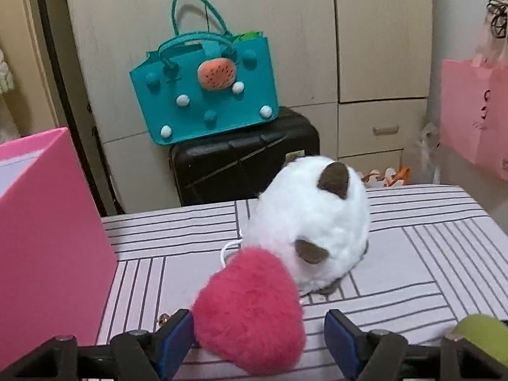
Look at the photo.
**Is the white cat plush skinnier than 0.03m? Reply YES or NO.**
NO

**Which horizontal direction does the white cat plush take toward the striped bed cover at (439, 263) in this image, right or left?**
right

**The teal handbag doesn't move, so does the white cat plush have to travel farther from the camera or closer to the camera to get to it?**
farther

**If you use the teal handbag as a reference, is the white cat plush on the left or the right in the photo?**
right

